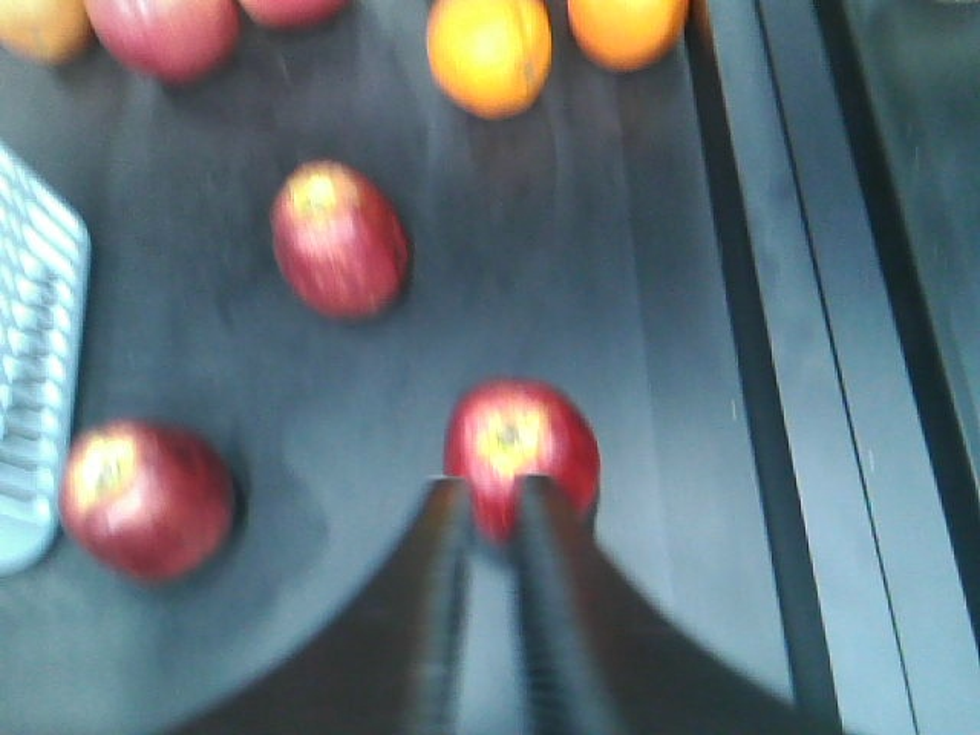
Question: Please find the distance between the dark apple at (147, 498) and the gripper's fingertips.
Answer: 27.9 centimetres

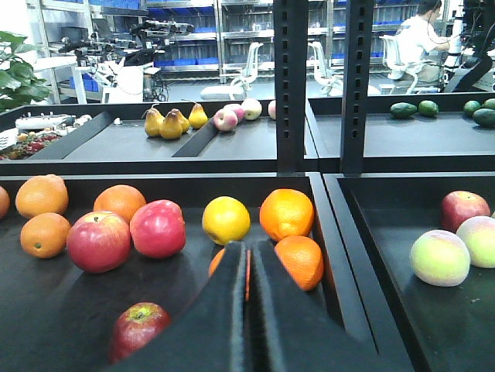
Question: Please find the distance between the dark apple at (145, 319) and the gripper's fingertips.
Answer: 32.0 centimetres

